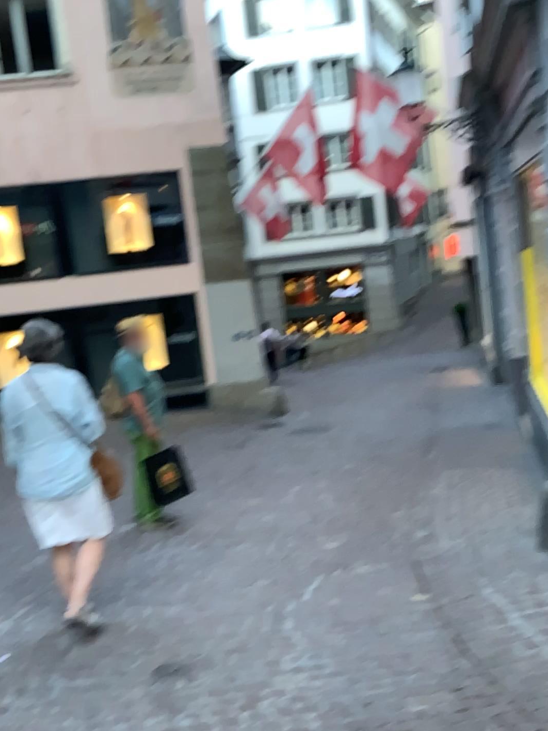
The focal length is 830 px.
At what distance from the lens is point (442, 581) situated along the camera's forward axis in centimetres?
428

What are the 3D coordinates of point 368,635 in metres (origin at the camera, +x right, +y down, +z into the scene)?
(0.43, 1.22, 3.80)

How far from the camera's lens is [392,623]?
12.8ft

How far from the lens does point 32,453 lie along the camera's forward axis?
423cm

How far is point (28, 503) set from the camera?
4334mm

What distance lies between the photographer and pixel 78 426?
436 centimetres

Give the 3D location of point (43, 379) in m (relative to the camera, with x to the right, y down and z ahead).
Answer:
(-1.20, 0.07, 4.32)

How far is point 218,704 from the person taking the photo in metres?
3.31

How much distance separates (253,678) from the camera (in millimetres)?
3509

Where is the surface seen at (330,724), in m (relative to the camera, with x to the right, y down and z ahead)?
(0.21, 1.31, 3.09)

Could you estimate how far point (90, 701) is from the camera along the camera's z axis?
3517 millimetres

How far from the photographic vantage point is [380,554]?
4.69 metres

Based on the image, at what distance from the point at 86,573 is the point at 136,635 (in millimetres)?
428
